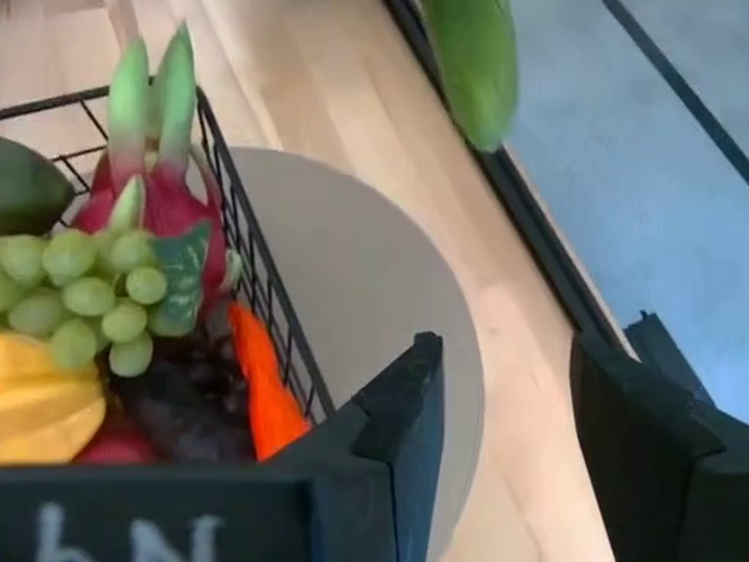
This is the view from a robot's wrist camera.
The orange carrot is positioned to the gripper's left.
Along the gripper's pointing direction, the orange carrot lies ahead of the fingertips by 105 millimetres.
For the arm to point straight at the orange carrot, its up/down shift in the gripper's own frame is 94 millimetres down.
